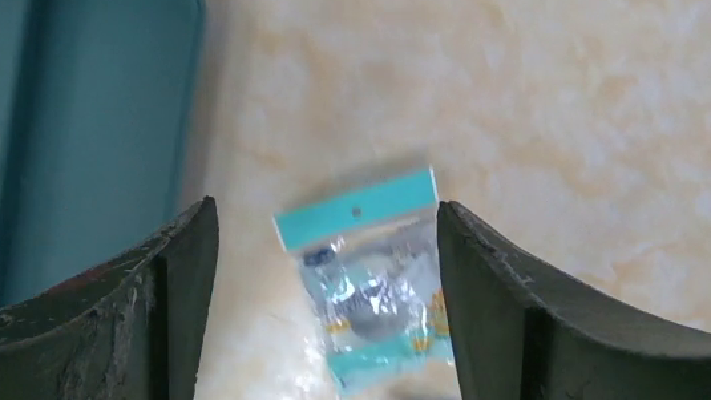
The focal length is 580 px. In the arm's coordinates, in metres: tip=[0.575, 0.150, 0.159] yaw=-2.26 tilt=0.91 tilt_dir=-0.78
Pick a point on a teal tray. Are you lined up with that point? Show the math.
Teal tray: at (15, 45)
Where the gripper would land if lowered vertically: (297, 184)
Offset right in the picture ≈ -0.134 m
Offset up in the picture ≈ 0.066 m
Picture right, in the arm's axes = (cos(yaw), sin(yaw)) = (cos(-2.26), sin(-2.26)) = (-0.636, -0.772)
Picture up, in the arm's axes = (-sin(yaw), cos(yaw)) = (0.772, -0.636)
Move = offset right × picture right + offset up × picture up = -0.134 × (-0.636, -0.772) + 0.066 × (0.772, -0.636) = (0.136, 0.061) m
New position = tip + move = (0.575, 0.150) + (0.136, 0.061) = (0.711, 0.211) m
Distance to move = √(0.136² + 0.061²) = 0.149 m
Lined up (within 0.02 m)? 0.149 ≥ 0.02, so no
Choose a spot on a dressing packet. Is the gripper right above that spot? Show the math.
Dressing packet: at (359, 238)
Where the gripper would land if lowered vertically: (297, 184)
Offset right in the picture ≈ 0.031 m
Offset up in the picture ≈ -0.027 m
Picture right, in the arm's axes = (cos(yaw), sin(yaw)) = (cos(-2.26), sin(-2.26)) = (-0.636, -0.772)
Picture up, in the arm's axes = (-sin(yaw), cos(yaw)) = (0.772, -0.636)
Move = offset right × picture right + offset up × picture up = 0.031 × (-0.636, -0.772) + (-0.027) × (0.772, -0.636) = (-0.041, -0.007) m
New position = tip + move = (0.575, 0.150) + (-0.041, -0.007) = (0.534, 0.143) m
Distance to move = √((-0.041)² + (-0.007)²) = 0.042 m
Lined up (within 0.02 m)? 0.042 ≥ 0.02, so no
